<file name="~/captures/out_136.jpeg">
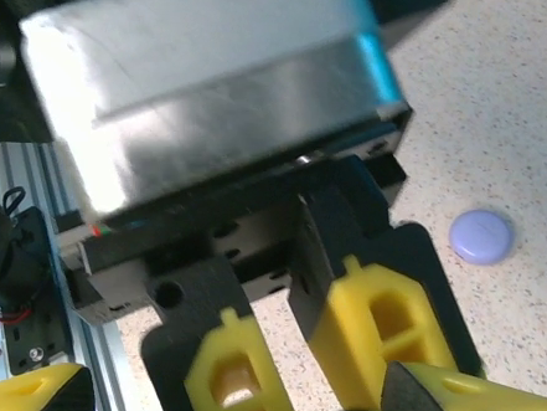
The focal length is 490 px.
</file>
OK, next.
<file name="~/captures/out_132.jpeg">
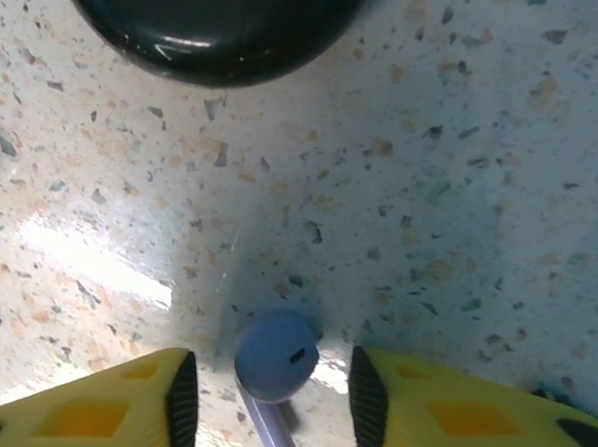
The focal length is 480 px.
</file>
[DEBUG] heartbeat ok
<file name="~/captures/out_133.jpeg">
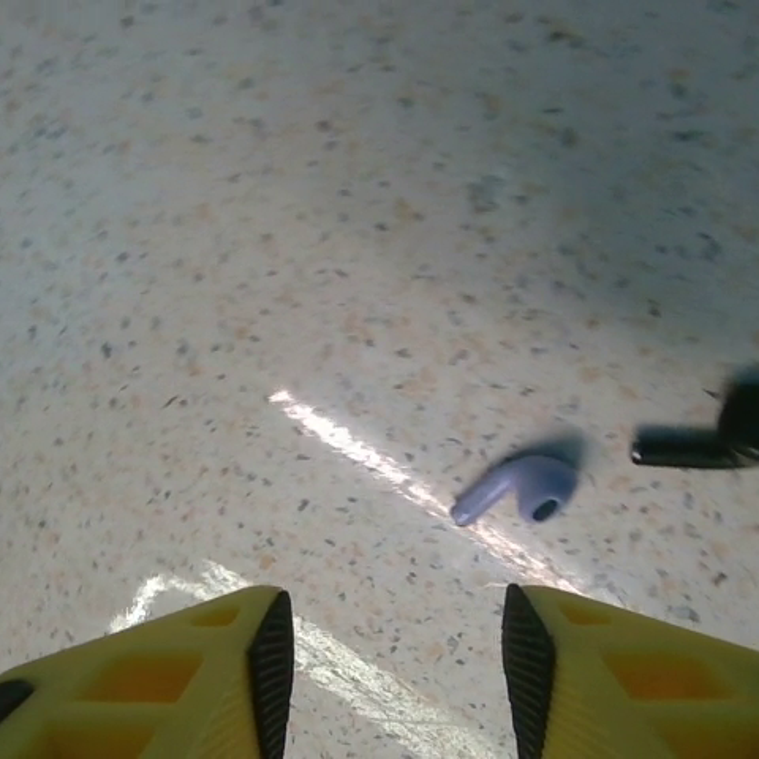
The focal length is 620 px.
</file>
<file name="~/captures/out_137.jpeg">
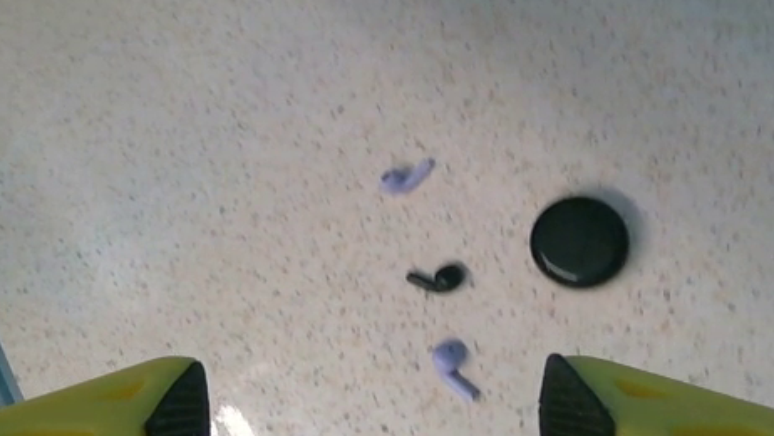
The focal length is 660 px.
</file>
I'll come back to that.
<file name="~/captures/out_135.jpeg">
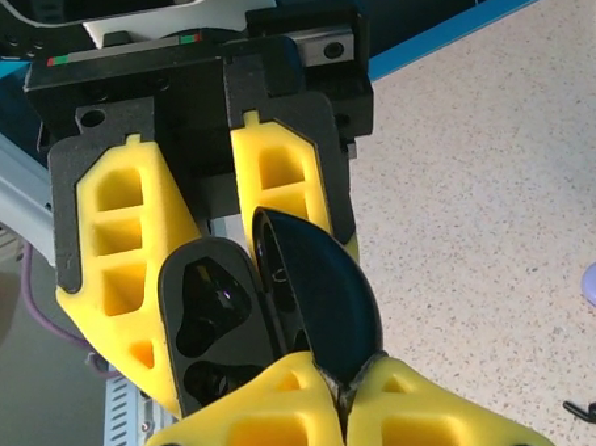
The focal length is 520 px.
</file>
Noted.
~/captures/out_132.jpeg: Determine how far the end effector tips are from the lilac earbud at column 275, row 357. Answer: 1.0 centimeters.
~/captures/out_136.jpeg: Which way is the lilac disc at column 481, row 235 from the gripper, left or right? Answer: Right.
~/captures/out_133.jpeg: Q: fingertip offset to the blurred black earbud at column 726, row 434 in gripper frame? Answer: Right 6.6 centimeters / up 1.0 centimeters / forward 3.8 centimeters.
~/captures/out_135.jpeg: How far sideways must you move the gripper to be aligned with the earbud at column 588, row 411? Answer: Right 18.9 centimeters.
